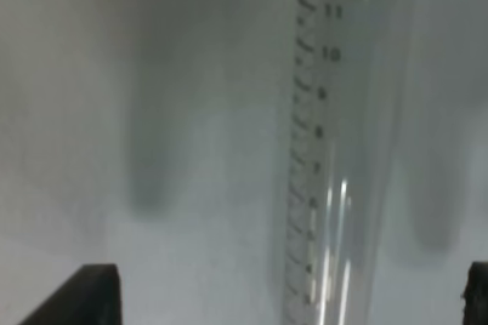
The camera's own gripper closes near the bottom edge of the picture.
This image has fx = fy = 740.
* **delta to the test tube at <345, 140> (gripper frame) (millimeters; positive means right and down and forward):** [+12, -20, +22]
